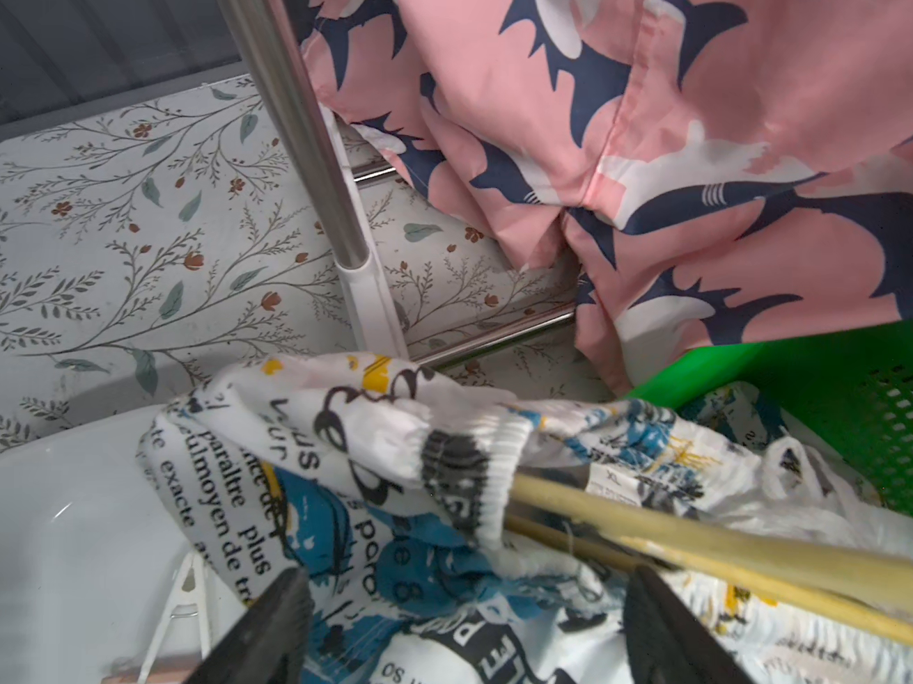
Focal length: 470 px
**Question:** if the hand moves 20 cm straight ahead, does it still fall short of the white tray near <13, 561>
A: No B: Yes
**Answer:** A

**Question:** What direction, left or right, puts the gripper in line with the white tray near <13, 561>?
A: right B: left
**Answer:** B

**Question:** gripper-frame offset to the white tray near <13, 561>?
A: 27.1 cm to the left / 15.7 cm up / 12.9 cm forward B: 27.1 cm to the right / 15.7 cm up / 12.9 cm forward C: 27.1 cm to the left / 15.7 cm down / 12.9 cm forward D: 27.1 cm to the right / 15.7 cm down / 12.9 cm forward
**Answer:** C

